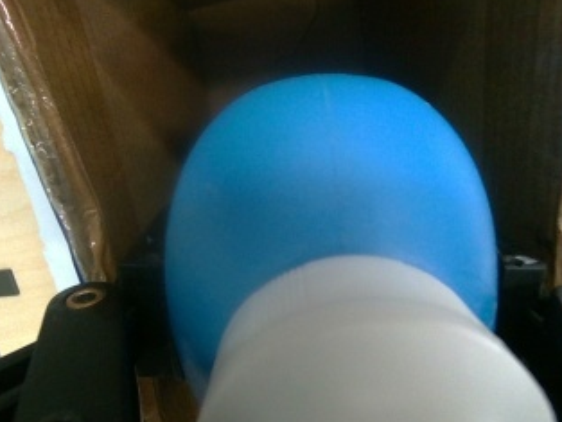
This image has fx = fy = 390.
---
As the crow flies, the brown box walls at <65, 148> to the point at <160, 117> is five centimetres.
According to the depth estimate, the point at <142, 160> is nine centimetres from the camera.
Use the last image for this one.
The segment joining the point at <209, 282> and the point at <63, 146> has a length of four centimetres.
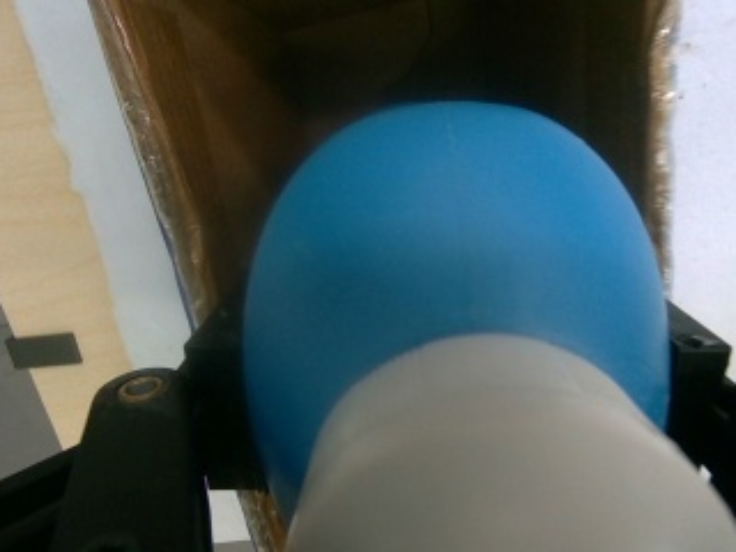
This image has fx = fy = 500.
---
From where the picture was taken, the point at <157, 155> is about ten centimetres away.
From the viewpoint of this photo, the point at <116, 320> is thirty-one centimetres away.
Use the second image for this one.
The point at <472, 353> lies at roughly seven centimetres from the camera.
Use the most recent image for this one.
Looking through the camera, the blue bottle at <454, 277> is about eight centimetres away.
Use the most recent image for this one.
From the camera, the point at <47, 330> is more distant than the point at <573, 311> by twenty-four centimetres.
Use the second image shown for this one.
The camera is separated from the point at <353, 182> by eight centimetres.
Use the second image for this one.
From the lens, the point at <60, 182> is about twenty-eight centimetres away.
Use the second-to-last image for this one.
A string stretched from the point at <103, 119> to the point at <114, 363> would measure six centimetres.
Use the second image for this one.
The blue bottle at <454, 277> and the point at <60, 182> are twenty-eight centimetres apart.
